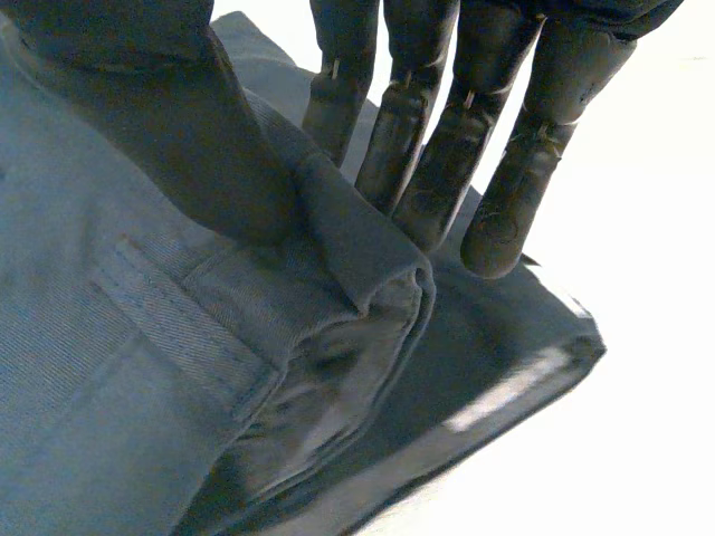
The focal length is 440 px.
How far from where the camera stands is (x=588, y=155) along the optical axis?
1.482 feet

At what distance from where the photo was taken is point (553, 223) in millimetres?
392

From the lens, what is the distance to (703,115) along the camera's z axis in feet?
1.66

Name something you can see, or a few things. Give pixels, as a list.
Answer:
- shorts [169, 336]

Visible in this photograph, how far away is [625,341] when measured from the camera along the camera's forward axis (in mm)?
332

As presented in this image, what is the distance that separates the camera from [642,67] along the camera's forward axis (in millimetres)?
527

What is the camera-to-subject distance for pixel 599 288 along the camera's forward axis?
358 millimetres

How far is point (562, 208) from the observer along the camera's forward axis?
404 millimetres
